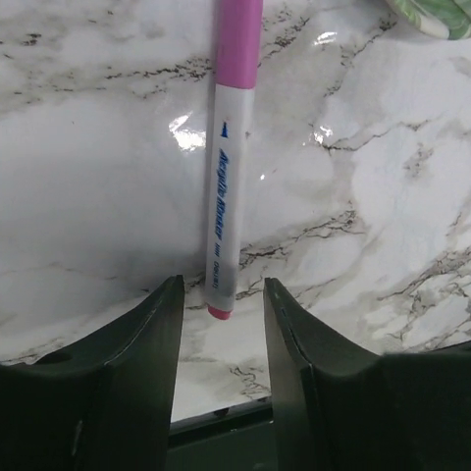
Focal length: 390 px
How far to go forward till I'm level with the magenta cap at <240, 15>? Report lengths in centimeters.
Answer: 3.7
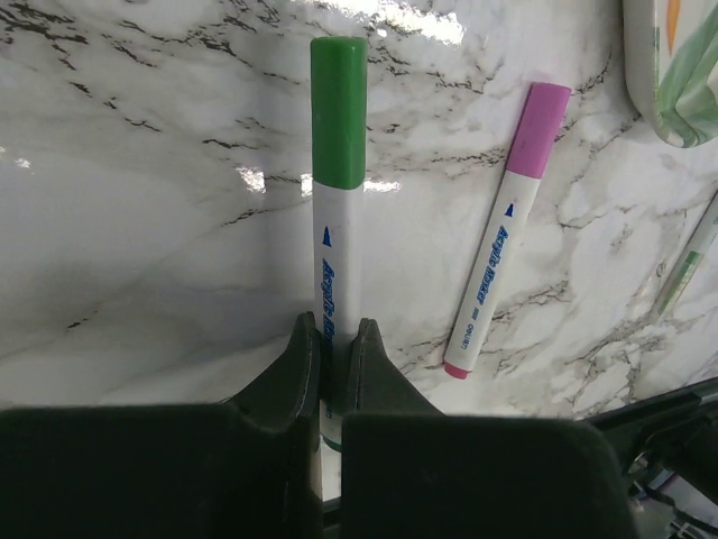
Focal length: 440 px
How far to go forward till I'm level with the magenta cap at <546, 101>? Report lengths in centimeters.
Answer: 5.7
